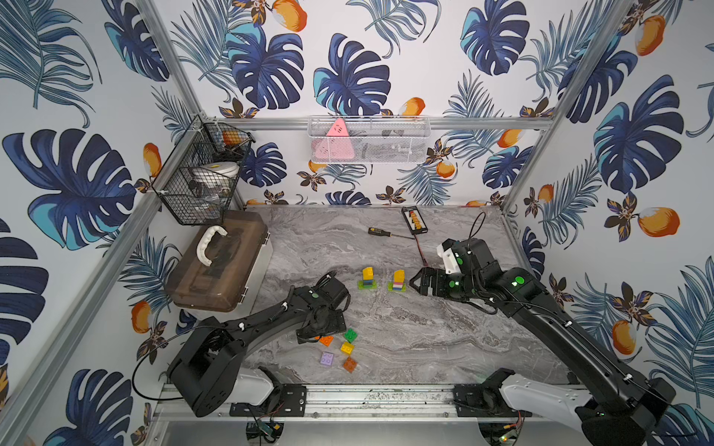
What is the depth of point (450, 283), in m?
0.630
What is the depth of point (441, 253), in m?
0.697
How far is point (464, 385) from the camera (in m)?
0.792
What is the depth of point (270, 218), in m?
1.196
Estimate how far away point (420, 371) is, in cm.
81.4
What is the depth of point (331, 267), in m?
1.034
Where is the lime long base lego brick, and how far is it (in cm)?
(361, 284), 96.6 cm
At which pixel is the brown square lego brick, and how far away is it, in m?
(350, 365), 0.814 m
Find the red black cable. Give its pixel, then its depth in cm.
(417, 241), 111.3 cm
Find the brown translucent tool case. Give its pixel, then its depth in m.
(224, 248), 0.859 m
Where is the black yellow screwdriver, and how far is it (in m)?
(372, 230), 1.117 m
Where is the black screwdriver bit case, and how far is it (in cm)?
(416, 224), 114.8 cm
